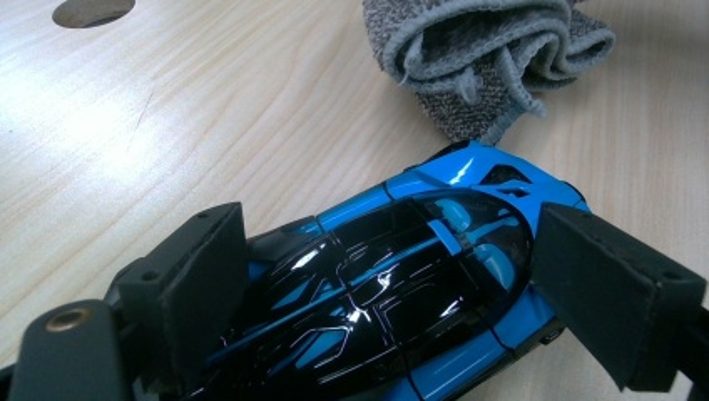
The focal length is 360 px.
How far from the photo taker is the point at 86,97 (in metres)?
0.184

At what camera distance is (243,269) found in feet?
0.283

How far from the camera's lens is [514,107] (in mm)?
141

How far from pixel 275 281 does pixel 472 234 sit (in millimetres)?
55

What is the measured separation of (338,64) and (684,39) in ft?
0.670

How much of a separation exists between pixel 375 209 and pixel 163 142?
113 mm

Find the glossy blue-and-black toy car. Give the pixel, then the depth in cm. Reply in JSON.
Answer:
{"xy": [402, 284], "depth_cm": 9.3}

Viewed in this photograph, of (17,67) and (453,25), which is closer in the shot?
(453,25)

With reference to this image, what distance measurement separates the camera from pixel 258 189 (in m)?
0.150

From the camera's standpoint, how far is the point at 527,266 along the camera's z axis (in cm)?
8.9

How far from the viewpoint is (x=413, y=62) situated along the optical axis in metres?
0.129

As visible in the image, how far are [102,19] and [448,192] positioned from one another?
0.251m

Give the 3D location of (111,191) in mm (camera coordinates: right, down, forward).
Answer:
(-101, -4, 150)

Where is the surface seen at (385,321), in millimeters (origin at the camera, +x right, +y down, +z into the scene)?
(7, 28, 85)

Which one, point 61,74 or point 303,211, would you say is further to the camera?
point 61,74

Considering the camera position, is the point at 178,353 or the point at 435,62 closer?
the point at 178,353

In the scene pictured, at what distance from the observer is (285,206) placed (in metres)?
0.145

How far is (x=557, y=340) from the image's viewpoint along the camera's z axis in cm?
11.5
